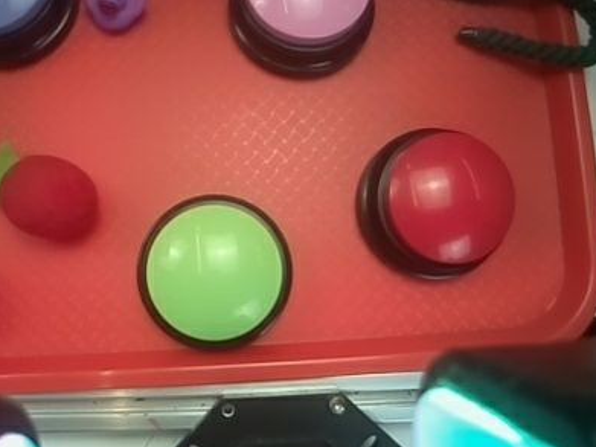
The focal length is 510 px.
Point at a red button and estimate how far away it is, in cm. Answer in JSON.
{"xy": [438, 199], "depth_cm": 26.6}
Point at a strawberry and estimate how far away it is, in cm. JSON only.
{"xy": [51, 196], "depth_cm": 26.9}
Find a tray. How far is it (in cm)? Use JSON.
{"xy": [233, 122], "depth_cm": 30.9}
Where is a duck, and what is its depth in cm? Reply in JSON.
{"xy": [115, 3], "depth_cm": 29.8}
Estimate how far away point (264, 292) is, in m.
0.268
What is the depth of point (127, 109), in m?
0.309
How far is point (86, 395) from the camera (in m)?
0.295
